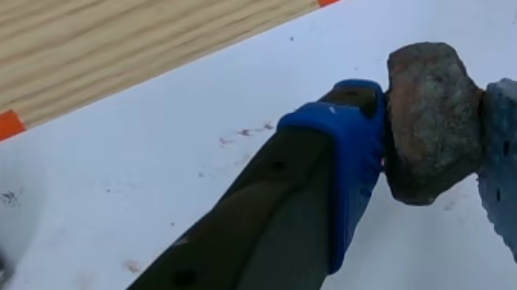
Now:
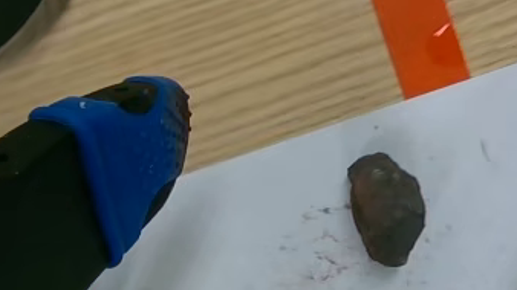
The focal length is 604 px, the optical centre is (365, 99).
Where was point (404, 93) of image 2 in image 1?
[319, 0]
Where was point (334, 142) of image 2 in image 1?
[248, 58]
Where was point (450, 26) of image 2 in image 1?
out of view
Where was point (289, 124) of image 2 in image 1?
[197, 42]
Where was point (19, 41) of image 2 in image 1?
out of view
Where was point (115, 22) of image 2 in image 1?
out of view
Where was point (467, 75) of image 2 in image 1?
out of view
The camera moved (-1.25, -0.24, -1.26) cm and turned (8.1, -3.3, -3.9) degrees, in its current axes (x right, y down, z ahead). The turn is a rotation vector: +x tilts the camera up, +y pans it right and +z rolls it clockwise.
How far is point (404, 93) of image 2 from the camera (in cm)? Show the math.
In image 1: (319, 0)
Lens distortion: small
With the camera's turn undone = (319, 0) rotated by (-8.1, 3.3, 3.9) degrees = (358, 85)
Shift in x = 358 - 404 = -46 px
Pixels from centre = 358 - 365 = -7 px
Depth = (focal length × move right - pixels from centre × move ahead) / shift = (604 × (-1.25) - (-7) × (-1.26)) / (-46) = (-755 - 8.82) / (-46) = -763.82 / (-46) = 16.6 cm
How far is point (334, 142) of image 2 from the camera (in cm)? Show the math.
In image 1: (248, 58)
Lens distortion: small
With the camera's turn undone = (248, 58) rotated by (-8.1, 3.3, 3.9) degrees = (284, 137)
Shift in x = 284 - 334 = -50 px
Pixels from centre = 284 - 365 = -81 px
Depth = (focal length × move right - pixels from centre × move ahead) / shift = (604 × (-1.25) - (-81) × (-1.26)) / (-50) = (-755 - 102.06) / (-50) = -857.06 / (-50) = 17.1 cm
